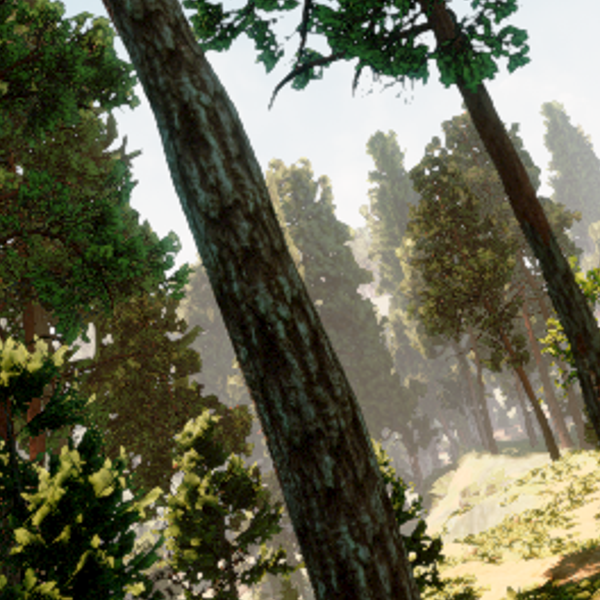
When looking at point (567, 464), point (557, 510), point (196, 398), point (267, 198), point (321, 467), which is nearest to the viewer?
point (321, 467)

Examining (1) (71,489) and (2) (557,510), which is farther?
(2) (557,510)

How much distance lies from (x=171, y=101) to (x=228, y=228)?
116 cm

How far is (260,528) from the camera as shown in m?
28.8

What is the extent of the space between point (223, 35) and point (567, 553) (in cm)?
1366

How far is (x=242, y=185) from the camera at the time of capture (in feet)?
18.3

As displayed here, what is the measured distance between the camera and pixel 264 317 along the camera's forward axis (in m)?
5.42

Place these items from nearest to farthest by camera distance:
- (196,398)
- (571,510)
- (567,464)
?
(571,510) < (567,464) < (196,398)

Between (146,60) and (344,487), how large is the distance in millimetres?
3612

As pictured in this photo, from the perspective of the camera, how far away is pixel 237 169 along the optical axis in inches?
221

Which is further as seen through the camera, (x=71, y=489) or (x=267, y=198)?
(x=71, y=489)

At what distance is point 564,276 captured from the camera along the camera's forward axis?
11.9 meters

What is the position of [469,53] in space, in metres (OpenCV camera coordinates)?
(2.66, -3.86, 10.72)

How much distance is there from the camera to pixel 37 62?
826 inches

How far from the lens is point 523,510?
30.3 meters

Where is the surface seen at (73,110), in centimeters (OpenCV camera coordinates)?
(-685, -605, 2352)

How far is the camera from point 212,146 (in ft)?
18.5

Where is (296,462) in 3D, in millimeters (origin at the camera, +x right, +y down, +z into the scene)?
(21, 1129, 5426)

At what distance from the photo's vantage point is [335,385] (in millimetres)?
5501

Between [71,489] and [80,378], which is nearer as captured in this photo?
[71,489]

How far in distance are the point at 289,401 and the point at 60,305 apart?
16.3 metres

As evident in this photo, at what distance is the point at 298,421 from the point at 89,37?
1877 cm

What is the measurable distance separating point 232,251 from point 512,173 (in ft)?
26.4
